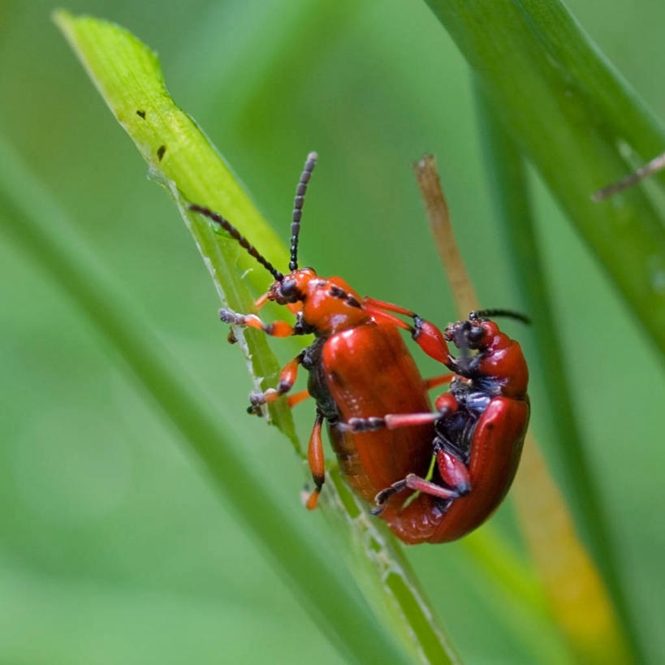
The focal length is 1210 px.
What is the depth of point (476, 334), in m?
0.037
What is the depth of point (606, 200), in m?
0.027
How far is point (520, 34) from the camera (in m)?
0.025
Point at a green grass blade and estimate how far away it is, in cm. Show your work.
Location: (185, 178)
Endpoints: (91, 19), (295, 444)
Size in pixels = √((295 - 91)² + (444 - 19)²) = 471 px
Real size ≈ 1.1 cm
Distance from the camera = focal length · real size / size in pixels = 1210 · 1.1 / 471 = 2.8 cm
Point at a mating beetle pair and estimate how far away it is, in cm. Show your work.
Location: (398, 396)
Endpoints: (206, 208), (498, 503)
Size in pixels = √((498 - 206)² + (503 - 208)²) = 415 px
Real size ≈ 1.2 cm
Distance from the camera = focal length · real size / size in pixels = 1210 · 1.2 / 415 = 3.5 cm
